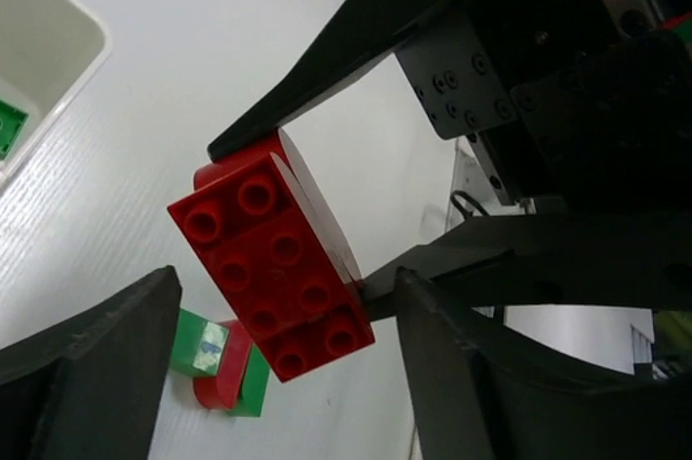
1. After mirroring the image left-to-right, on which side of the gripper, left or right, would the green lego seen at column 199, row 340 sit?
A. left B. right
B
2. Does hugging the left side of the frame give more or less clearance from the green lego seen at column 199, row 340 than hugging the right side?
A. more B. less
B
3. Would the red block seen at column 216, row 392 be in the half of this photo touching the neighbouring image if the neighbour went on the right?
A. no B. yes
A
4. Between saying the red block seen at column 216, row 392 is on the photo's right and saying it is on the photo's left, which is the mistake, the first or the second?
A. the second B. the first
B
